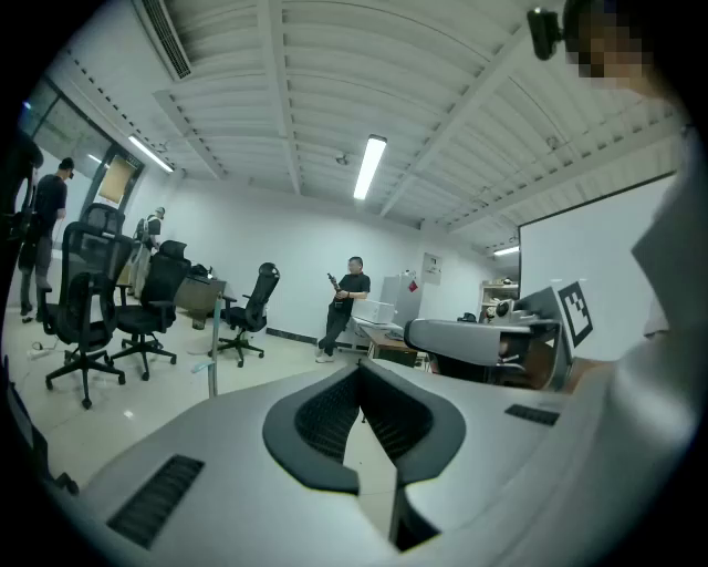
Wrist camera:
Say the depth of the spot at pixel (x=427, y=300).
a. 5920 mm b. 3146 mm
b.
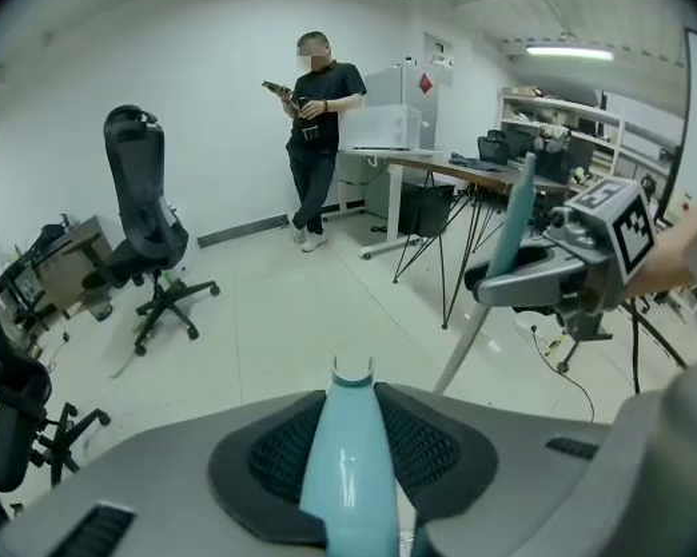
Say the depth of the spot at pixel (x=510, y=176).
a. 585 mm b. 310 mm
a.
